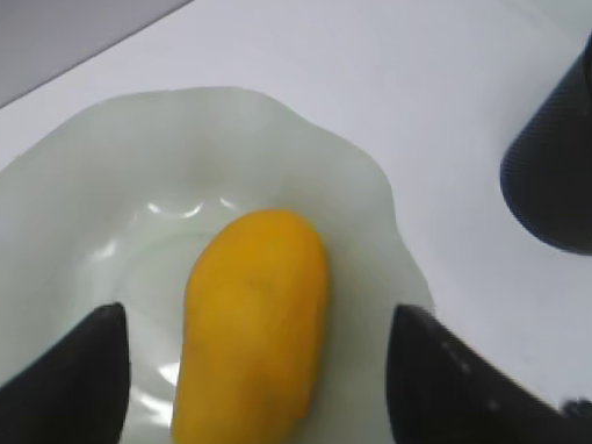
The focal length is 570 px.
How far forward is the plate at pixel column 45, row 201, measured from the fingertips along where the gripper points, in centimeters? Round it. 16 cm
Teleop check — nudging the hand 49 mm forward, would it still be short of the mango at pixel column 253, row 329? Yes
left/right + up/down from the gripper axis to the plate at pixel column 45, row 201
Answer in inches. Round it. 4 in to the left, 1 in down
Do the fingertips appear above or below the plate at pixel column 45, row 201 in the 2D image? Below
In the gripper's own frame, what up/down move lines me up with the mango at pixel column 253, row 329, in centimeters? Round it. 6 cm down
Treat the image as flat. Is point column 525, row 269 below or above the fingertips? Above
